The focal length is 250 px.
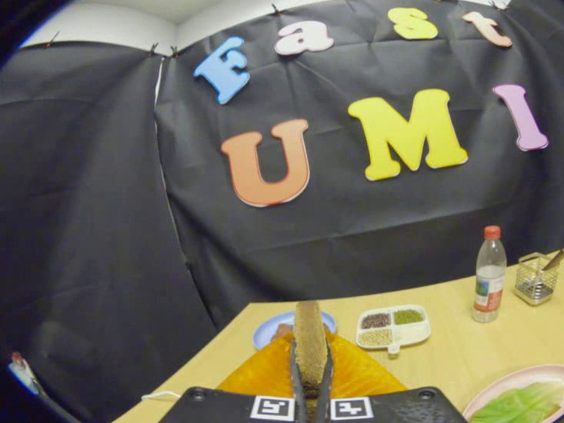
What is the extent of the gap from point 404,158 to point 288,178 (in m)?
0.391

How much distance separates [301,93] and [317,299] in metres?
0.840

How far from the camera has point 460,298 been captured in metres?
0.455

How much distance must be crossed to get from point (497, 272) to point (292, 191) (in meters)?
0.655

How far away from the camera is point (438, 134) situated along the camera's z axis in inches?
26.03

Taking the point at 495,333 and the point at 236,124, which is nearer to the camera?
the point at 495,333

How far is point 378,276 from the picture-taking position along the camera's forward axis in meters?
0.750

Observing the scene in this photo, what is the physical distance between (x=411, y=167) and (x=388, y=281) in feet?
1.447

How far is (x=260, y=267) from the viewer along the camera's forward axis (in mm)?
851

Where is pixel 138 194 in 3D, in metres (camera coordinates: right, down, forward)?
(-0.509, -0.070, 0.765)

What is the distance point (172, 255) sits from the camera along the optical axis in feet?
2.754

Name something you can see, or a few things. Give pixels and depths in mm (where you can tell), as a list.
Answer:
- leafy greens [518, 411]
- blue plate [271, 328]: 568 mm
- pale wooden table [514, 339]
- wire basket [537, 278]
- clear bottle [489, 275]

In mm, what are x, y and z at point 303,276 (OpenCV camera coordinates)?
(70, 255, 821)

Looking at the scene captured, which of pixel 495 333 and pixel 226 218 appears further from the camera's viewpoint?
pixel 226 218

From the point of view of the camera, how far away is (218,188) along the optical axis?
874mm

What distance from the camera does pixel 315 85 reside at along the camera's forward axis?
2.528ft

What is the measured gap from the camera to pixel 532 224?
545 millimetres

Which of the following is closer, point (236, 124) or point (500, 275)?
point (500, 275)
